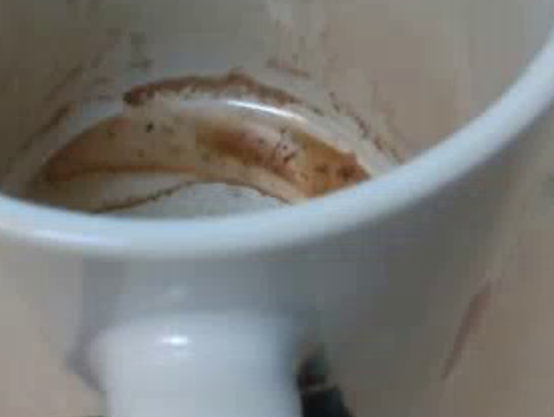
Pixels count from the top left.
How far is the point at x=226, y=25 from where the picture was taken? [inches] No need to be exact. approximately 7 inches
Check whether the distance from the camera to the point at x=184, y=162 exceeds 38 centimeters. no
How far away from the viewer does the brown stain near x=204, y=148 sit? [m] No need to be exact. approximately 0.19 meters
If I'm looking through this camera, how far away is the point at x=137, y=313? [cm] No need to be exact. approximately 10 centimeters
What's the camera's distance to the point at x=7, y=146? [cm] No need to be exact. approximately 18 centimeters
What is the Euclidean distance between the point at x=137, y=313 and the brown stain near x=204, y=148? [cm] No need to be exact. approximately 9 centimeters
